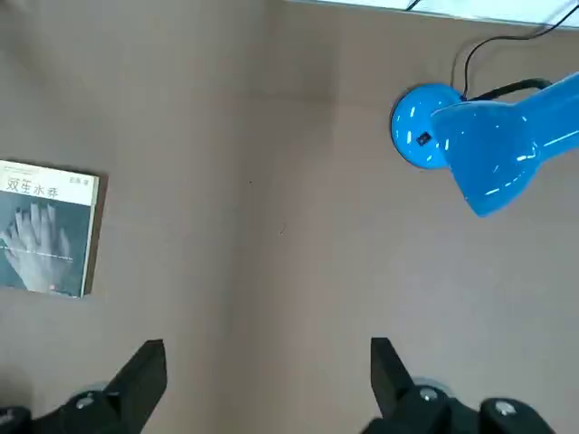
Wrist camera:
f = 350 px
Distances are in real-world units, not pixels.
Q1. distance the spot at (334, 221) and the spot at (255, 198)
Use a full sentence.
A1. The straight-line distance between the spot at (334, 221) and the spot at (255, 198) is 14.0 cm.

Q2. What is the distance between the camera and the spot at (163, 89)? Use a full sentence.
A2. The depth of the spot at (163, 89) is 58.2 cm.

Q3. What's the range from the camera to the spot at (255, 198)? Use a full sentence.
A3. From the look of it, the spot at (255, 198) is 59.6 cm from the camera.

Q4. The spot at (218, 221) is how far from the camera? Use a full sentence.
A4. From where the picture was taken, the spot at (218, 221) is about 59.8 cm away.

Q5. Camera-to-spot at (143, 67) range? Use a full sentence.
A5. The camera is separated from the spot at (143, 67) by 58.0 cm.

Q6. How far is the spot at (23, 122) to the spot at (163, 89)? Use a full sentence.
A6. The vector from the spot at (23, 122) to the spot at (163, 89) has a length of 24.1 cm.

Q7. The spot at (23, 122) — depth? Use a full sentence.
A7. From the look of it, the spot at (23, 122) is 58.3 cm from the camera.

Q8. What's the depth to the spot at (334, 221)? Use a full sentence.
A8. Along the camera's viewing axis, the spot at (334, 221) is 60.1 cm out.

